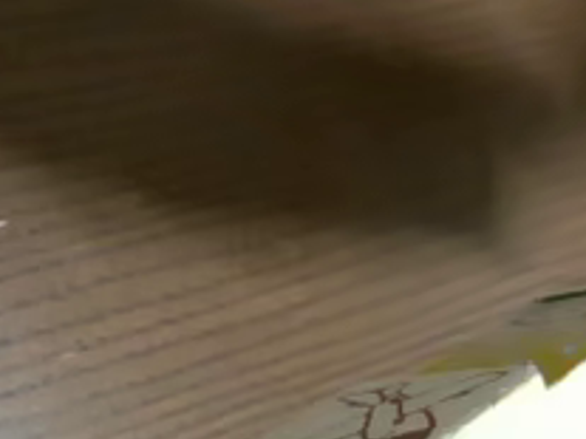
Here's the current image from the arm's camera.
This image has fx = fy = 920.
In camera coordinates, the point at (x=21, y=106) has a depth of 0.158 m.
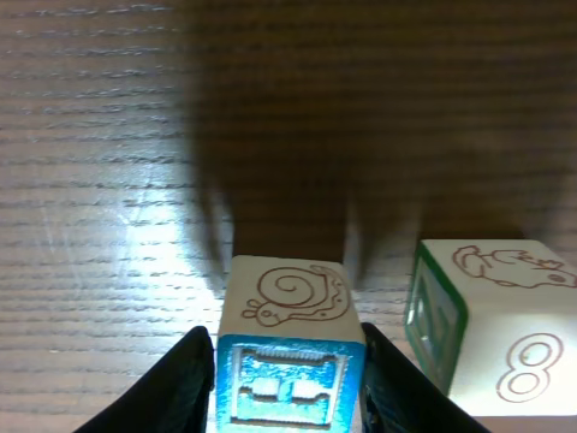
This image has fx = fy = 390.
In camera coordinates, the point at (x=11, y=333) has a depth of 0.111 m.
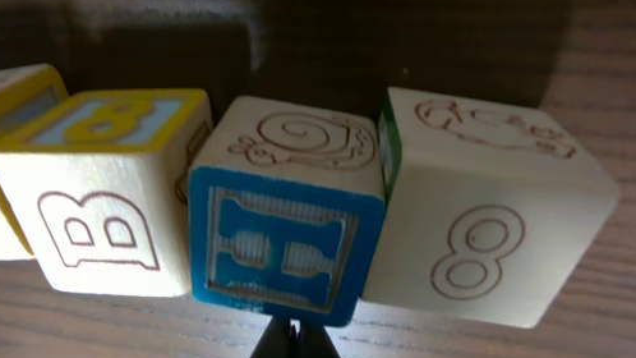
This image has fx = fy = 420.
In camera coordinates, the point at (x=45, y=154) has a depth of 0.060 m.
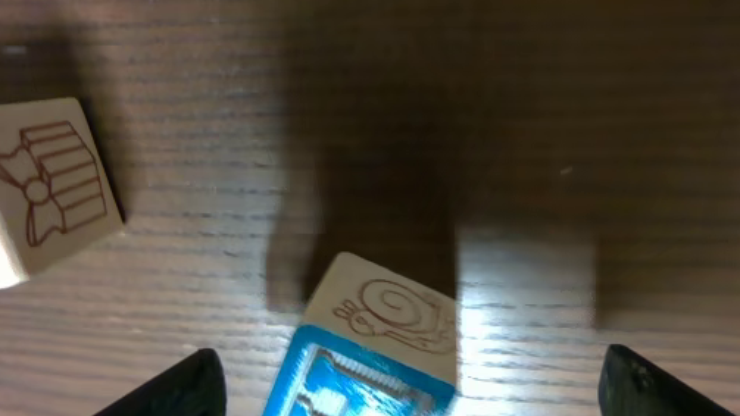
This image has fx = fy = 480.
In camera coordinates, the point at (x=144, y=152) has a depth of 0.110 m.
